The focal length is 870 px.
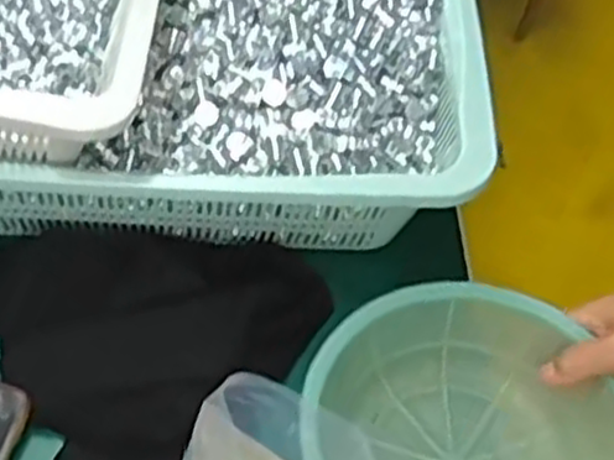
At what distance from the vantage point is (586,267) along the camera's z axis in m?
1.826

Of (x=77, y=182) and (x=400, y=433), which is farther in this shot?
(x=400, y=433)

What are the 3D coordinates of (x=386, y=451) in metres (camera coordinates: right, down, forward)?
(0.050, 0.140, 0.541)

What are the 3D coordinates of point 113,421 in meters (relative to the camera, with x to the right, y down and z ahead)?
(-0.117, 0.116, 0.511)

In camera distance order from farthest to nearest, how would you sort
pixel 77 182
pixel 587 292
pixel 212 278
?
1. pixel 587 292
2. pixel 212 278
3. pixel 77 182

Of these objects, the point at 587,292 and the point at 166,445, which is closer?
the point at 166,445

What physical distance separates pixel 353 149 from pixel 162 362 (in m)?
0.176

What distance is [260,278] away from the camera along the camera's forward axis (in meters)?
0.539

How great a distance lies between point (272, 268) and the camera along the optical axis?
1.799ft

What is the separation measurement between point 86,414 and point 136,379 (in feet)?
0.127

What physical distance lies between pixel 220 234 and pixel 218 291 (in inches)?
2.31

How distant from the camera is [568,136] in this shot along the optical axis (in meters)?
1.851

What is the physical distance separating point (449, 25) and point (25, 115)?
302 mm

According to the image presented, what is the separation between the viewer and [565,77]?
6.521ft

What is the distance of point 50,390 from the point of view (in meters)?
0.515

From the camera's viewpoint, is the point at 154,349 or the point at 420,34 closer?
the point at 154,349

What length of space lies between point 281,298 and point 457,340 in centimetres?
12.9

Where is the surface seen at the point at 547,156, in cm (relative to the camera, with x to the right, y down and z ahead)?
(48.0, -14.4, 180.9)

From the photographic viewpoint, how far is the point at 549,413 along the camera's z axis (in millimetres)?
550

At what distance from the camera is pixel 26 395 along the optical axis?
514mm

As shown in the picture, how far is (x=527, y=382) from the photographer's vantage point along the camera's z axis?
1.842 ft

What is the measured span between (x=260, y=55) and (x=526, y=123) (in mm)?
1385

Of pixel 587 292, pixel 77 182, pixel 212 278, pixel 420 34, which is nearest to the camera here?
pixel 77 182
